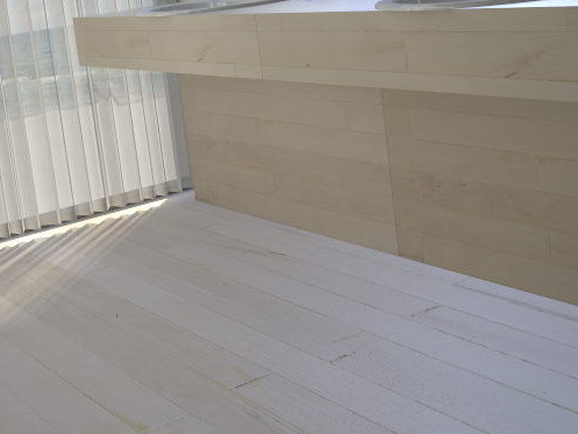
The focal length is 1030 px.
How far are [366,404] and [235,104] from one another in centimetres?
168

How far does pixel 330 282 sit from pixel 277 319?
0.93 ft

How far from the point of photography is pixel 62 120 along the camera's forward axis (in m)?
3.81

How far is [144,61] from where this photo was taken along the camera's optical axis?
10.7 ft

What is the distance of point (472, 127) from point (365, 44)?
1.62ft

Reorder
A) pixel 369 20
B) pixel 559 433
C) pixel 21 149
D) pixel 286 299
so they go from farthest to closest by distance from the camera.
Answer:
pixel 21 149 > pixel 286 299 > pixel 369 20 > pixel 559 433

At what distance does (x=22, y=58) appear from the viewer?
12.0 ft

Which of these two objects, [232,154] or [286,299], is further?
[232,154]

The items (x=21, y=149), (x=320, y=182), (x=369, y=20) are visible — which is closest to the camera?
(x=369, y=20)

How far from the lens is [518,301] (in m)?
2.62

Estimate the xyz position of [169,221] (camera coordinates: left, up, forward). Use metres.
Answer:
(0.44, -0.02, 3.78)

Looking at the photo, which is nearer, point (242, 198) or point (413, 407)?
point (413, 407)

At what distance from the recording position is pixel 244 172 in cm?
369

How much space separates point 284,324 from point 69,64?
5.12ft

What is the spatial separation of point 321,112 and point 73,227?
3.84ft

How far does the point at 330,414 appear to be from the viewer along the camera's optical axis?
84.7 inches

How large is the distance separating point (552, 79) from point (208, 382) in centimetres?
103

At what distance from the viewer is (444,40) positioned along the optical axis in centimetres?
211

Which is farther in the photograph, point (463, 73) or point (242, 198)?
point (242, 198)

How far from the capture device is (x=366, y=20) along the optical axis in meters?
2.30

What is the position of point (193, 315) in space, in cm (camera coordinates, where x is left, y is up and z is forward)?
(25, -26, 280)

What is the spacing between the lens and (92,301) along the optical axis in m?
3.01

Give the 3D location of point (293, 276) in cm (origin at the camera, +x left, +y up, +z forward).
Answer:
(-1, -17, 302)
